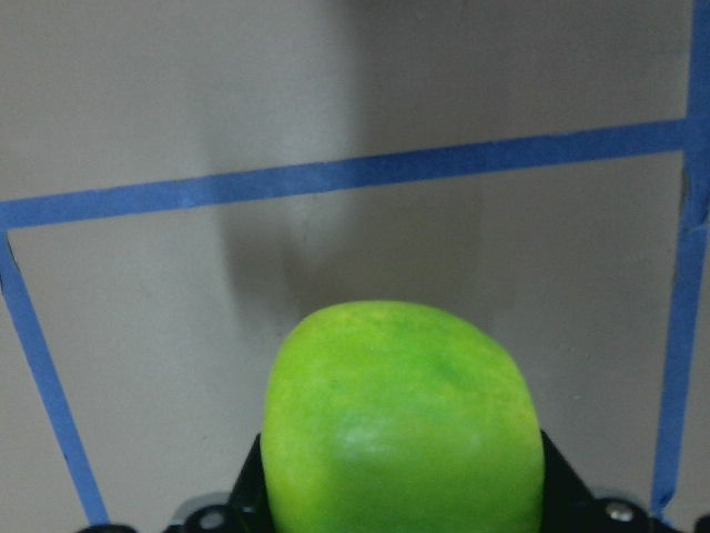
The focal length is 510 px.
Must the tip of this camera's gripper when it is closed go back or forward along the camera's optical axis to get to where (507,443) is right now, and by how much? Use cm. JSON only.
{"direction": "back", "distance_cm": 4.0}

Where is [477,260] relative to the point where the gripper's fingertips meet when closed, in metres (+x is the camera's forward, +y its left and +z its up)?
(0.025, -0.031, 0.060)

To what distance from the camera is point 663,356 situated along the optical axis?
0.20m

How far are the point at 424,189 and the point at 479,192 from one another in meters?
0.02

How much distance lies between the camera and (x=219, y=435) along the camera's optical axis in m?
0.21

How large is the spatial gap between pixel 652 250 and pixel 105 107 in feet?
0.64

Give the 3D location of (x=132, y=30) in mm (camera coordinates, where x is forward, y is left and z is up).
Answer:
(162, 71, 75)

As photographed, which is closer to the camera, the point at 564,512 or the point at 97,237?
the point at 564,512

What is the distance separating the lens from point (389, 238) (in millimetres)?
183

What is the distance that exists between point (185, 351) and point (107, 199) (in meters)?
0.06

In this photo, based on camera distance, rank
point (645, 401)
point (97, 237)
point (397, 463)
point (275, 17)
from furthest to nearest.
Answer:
point (645, 401)
point (97, 237)
point (275, 17)
point (397, 463)

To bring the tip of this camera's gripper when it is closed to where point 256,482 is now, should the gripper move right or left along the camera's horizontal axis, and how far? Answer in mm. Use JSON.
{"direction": "left", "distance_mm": 37}

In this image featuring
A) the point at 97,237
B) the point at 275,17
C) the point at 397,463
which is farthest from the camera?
the point at 97,237

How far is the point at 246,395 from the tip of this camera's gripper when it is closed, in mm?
73

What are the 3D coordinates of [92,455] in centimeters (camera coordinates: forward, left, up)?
(21.6, 11.1, -7.9)

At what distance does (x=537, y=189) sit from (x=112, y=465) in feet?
0.67

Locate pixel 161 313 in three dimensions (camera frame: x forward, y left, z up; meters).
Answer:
(0.194, 0.074, -0.017)

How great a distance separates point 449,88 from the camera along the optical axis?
0.545 ft

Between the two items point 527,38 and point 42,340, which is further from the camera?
point 42,340

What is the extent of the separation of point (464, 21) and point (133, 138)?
0.11 metres

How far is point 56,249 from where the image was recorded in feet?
0.61

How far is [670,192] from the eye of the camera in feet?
0.58

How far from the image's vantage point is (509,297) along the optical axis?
0.19 metres

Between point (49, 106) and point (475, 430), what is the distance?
16.6cm

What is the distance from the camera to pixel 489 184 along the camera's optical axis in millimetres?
176

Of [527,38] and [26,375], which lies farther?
[26,375]

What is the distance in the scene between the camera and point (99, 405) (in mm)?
208
